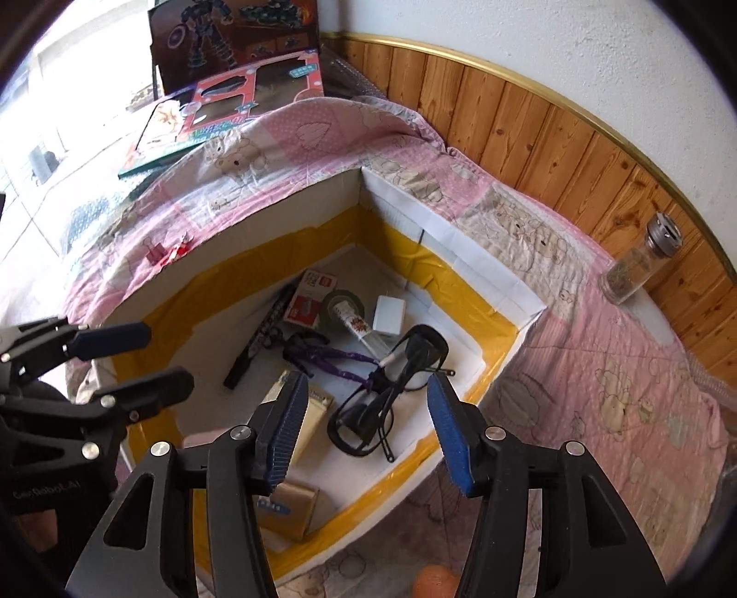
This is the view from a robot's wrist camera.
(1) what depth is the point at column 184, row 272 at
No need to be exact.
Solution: Close to 20 centimeters.
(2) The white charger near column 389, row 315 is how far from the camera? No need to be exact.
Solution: About 30 centimeters.
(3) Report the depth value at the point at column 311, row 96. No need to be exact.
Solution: 45 centimeters or so.
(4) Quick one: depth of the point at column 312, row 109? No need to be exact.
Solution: Close to 42 centimeters.
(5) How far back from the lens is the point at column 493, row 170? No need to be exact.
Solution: 51 centimeters from the camera.
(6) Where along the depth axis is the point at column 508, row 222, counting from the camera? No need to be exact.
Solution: 43 centimeters, roughly.
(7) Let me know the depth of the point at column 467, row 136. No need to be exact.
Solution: Its depth is about 50 centimeters.
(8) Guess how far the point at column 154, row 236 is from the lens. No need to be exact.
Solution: Its depth is about 36 centimeters.
